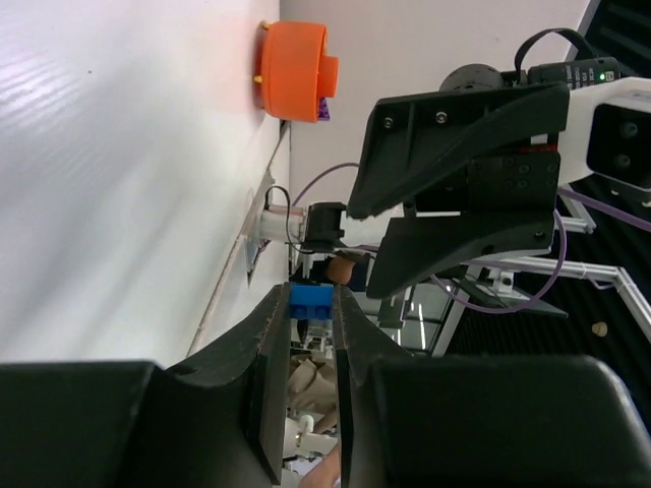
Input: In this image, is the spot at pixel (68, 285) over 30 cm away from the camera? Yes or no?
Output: No
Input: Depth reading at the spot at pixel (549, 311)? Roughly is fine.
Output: ~95 cm
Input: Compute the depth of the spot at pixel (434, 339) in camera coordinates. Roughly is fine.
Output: ~536 cm
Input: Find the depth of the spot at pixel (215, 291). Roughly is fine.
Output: ~53 cm
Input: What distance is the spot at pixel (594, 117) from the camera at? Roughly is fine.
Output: ~21 cm
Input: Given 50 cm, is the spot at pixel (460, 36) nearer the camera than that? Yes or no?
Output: No
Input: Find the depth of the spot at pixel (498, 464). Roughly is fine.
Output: ~3 cm
